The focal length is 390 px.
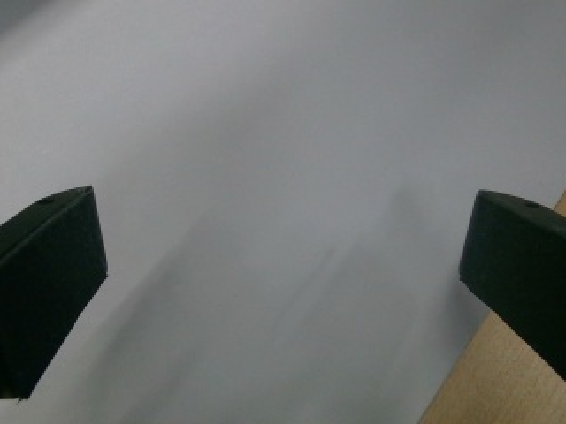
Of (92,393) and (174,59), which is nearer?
(92,393)

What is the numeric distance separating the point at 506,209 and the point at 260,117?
8.6 centimetres

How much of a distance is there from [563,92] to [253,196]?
4.69 inches

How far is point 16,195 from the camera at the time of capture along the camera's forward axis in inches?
4.98

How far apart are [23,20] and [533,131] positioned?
20.9cm

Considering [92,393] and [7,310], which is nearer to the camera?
[7,310]

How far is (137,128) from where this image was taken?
0.138 metres

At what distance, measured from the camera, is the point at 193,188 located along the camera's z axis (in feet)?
0.421

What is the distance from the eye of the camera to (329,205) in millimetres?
126

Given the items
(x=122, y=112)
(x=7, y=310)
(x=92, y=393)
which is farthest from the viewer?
(x=122, y=112)

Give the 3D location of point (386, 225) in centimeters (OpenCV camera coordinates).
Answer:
(3.2, 0.4, 12.4)

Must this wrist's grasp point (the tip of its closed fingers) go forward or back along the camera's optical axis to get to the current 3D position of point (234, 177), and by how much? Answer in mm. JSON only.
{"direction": "forward", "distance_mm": 18}

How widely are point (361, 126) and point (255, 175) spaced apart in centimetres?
4.2

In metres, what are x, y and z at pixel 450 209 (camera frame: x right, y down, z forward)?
(0.053, -0.001, 0.127)

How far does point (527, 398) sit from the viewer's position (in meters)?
0.107

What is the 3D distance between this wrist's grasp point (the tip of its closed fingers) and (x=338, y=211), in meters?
0.021

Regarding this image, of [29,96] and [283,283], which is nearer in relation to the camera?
[283,283]

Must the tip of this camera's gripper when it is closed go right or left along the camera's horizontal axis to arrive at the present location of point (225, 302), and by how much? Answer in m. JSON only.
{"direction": "left", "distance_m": 0.019}

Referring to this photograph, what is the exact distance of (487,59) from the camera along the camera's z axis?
0.152 meters

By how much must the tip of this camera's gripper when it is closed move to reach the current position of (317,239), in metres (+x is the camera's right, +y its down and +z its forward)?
(0.009, 0.007, 0.010)

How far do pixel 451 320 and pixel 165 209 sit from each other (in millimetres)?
94

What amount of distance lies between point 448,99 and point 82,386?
0.152 metres

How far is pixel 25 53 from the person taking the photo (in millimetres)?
152

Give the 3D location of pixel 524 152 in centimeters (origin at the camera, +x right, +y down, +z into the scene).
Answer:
(8.2, -2.0, 13.5)

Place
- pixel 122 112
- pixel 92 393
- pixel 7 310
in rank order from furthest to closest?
pixel 122 112
pixel 92 393
pixel 7 310

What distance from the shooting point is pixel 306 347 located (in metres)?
0.109

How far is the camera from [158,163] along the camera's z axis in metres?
0.132
